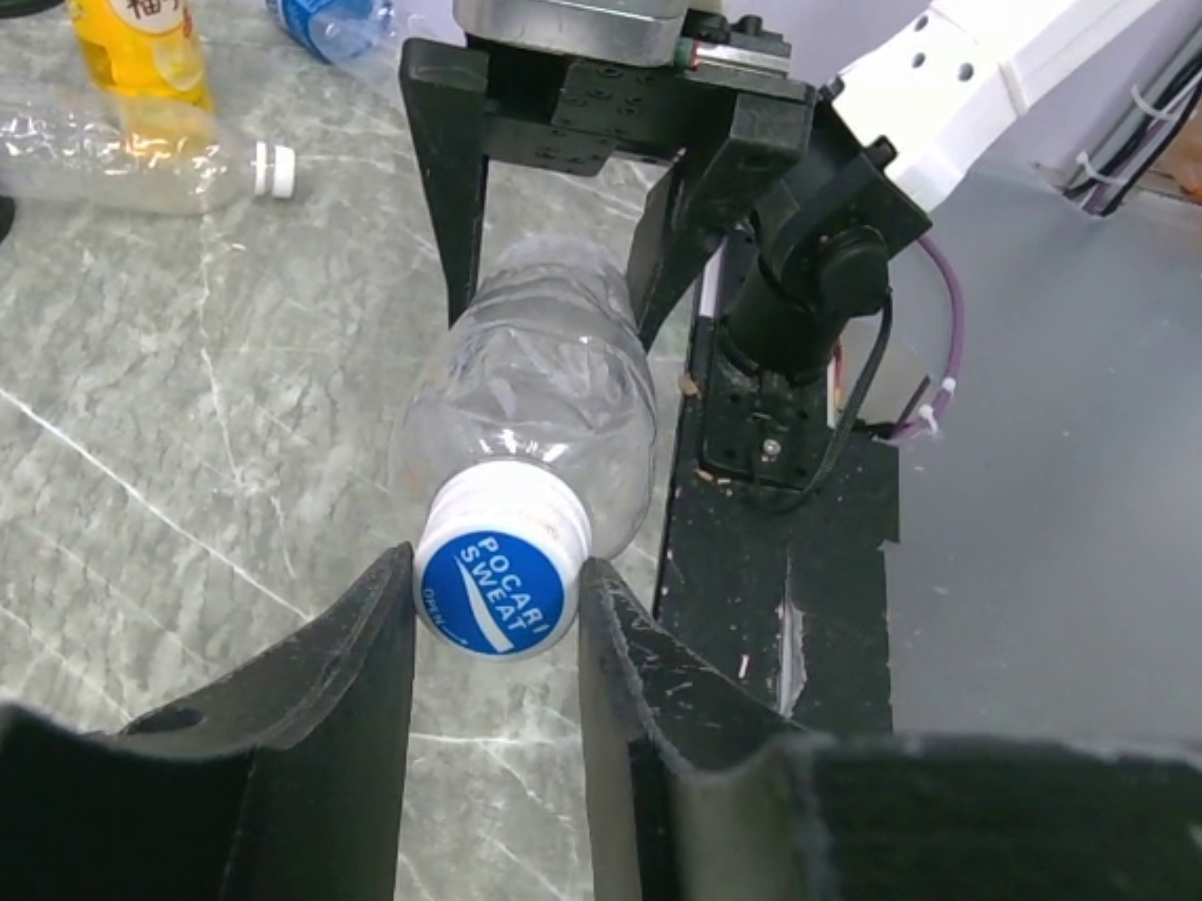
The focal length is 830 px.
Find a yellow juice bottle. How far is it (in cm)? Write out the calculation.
Position in the image: (131, 17)
Edge pixels: (84, 53), (193, 22)
Apparent size = √((193 − 84)² + (53 − 22)²) = 113 px
Actual size ≈ 6.4 cm
Depth = focal length × actual size ÷ apparent size = 830 × 6.4 ÷ 113 = 47.0 cm
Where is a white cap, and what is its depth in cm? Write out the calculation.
Position in the image: (506, 544)
Edge pixels: (479, 655), (523, 462)
Apparent size = √((523 − 479)² + (655 − 462)²) = 198 px
Actual size ≈ 3.6 cm
Depth = focal length × actual size ÷ apparent size = 830 × 3.6 ÷ 198 = 15.1 cm
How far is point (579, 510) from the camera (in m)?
0.157
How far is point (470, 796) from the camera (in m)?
0.342
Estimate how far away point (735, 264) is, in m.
0.532
